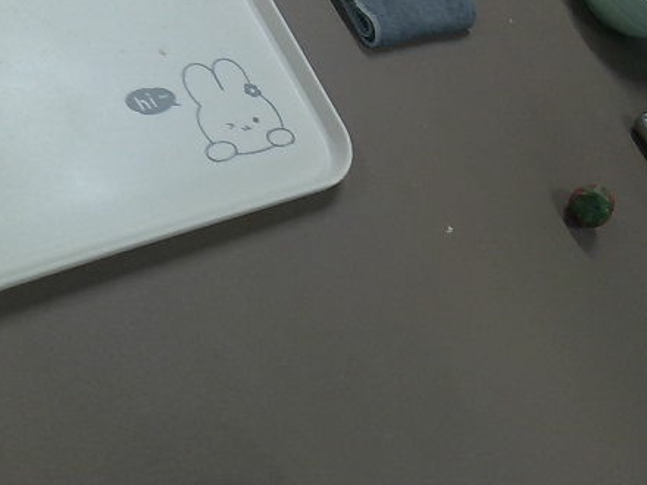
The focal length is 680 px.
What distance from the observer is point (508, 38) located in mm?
574

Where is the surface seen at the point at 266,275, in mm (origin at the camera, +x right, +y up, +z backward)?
(-29, -17, -357)

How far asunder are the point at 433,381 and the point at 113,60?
0.802 feet

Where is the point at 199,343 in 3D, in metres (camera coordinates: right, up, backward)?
(-0.059, -0.048, -0.323)

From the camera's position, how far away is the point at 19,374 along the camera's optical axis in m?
0.280

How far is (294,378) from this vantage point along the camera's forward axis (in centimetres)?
33.8

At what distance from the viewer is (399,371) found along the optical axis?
0.371m

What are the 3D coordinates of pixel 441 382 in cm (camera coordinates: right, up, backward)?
(6.7, -7.9, -38.1)

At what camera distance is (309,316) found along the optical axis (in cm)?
35.9

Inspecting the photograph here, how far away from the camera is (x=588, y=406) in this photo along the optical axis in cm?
43.0

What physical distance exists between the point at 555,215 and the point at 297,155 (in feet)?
0.695

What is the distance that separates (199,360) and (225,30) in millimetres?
208

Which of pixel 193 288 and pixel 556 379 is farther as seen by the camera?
pixel 556 379

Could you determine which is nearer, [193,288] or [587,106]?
[193,288]

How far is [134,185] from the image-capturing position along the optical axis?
343mm

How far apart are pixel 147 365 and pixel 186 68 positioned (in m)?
0.174

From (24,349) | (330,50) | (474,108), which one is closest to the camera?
(24,349)

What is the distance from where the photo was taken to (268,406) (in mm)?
325

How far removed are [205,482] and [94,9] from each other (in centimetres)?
25.5

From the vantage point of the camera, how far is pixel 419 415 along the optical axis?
365 millimetres

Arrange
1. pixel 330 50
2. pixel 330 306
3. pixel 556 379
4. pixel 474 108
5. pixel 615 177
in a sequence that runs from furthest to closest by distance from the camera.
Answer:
pixel 615 177, pixel 474 108, pixel 330 50, pixel 556 379, pixel 330 306

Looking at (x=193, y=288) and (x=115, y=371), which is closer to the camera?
(x=115, y=371)

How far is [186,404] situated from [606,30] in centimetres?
57.1
